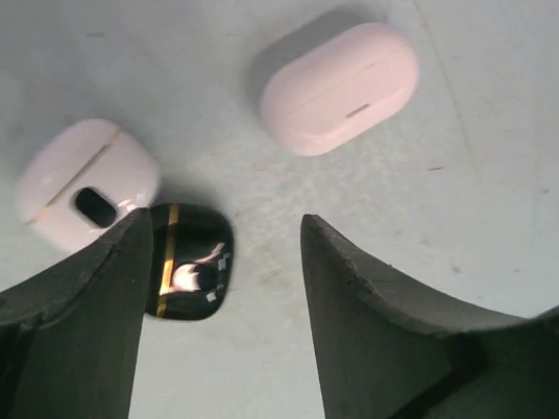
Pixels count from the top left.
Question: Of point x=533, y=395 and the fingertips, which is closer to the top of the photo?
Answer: the fingertips

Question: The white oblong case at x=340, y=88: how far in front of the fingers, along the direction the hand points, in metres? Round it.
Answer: 0.06 m

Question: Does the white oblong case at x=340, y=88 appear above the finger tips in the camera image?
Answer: yes

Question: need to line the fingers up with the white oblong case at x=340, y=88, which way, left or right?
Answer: right

